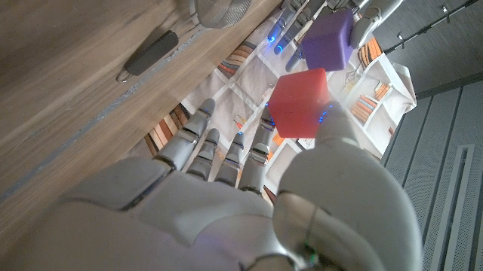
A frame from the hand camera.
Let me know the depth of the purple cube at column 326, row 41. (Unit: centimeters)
roughly 16.6 centimeters
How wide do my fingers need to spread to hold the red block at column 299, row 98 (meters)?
roughly 0.041 meters
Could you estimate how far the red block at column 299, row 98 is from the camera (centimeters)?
roughly 12.3 centimeters
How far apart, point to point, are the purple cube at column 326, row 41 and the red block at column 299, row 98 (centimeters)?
roughly 8.6 centimeters
